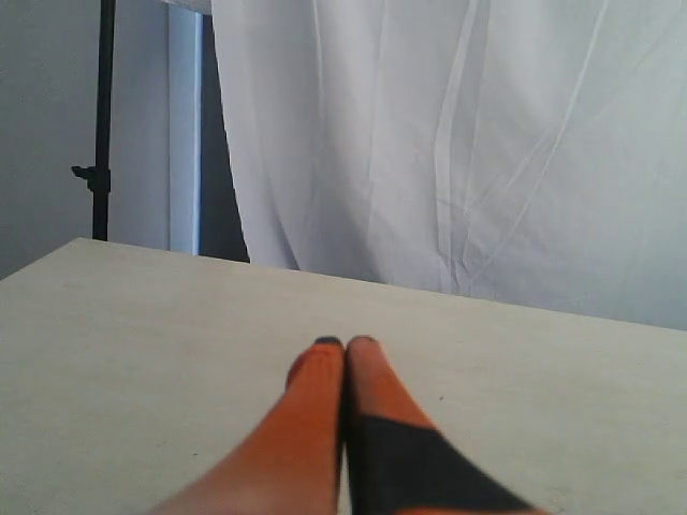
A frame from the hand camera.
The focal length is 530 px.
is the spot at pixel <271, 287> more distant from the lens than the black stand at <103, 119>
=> no
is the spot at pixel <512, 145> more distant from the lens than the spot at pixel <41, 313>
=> yes
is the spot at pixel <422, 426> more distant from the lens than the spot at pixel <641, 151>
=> no
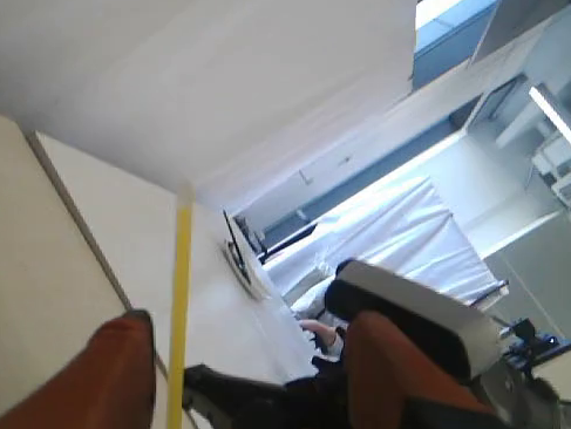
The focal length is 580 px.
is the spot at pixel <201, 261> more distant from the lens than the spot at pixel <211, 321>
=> yes
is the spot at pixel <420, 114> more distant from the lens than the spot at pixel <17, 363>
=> yes
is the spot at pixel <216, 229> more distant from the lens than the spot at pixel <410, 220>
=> no
